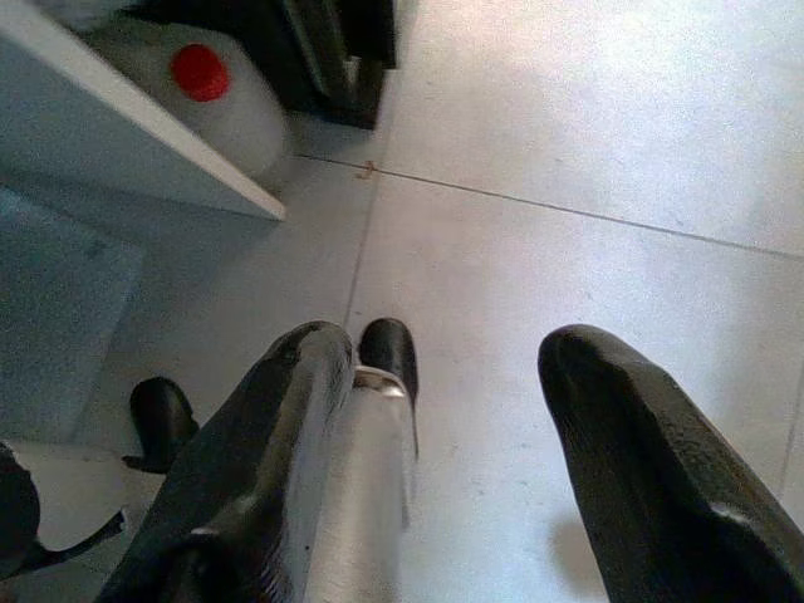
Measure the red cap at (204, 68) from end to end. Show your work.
True size ≈ 4.1 cm
Edge pixels: (182, 89), (218, 56)
Size in pixels = √((218 - 182)² + (89 - 56)²) = 49 px
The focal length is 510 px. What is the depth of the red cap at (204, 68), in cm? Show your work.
Distance = focal length · true size / size in pixels = 510 · 4.1 / 49 = 42.7 cm
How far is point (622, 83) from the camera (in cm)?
63.9
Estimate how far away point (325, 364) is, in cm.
8.4
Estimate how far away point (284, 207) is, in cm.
63.8
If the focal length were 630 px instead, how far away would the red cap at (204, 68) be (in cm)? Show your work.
Distance = focal length · true size / size in pixels = 630 · 4.1 / 49 = 52.7 cm
